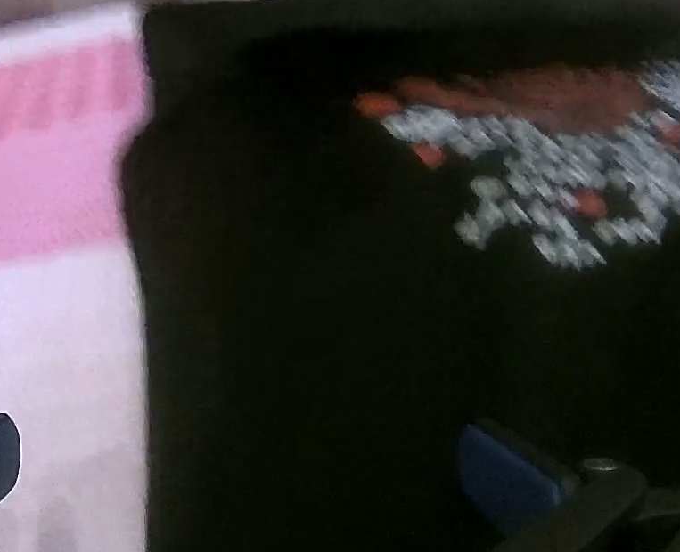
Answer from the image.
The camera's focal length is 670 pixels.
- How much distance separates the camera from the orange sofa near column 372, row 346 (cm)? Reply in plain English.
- I can't tell, because I don't see any orange sofa.
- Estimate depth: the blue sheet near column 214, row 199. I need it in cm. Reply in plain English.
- I can't spot any blue sheet.
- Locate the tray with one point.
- I can't spot any tray.
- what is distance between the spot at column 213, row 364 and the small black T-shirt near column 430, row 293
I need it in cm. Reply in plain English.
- Straight line: 7.4 centimeters.
